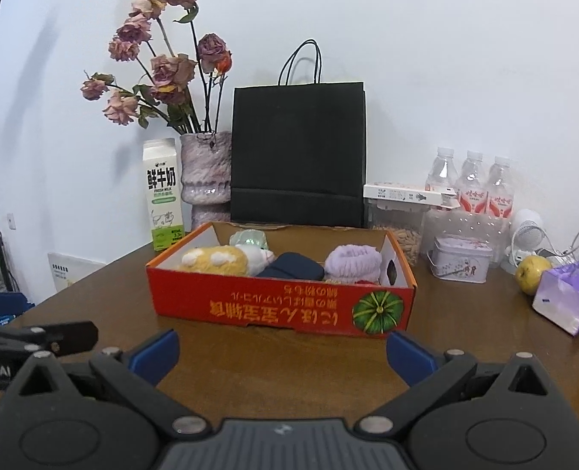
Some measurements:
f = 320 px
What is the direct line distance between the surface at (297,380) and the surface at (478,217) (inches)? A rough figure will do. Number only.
18
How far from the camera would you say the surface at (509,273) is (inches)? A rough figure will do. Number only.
21
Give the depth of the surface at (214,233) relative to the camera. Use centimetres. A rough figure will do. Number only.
58
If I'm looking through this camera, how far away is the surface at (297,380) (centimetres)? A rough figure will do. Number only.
29
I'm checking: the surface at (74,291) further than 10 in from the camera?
Yes
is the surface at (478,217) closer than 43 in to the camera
Yes
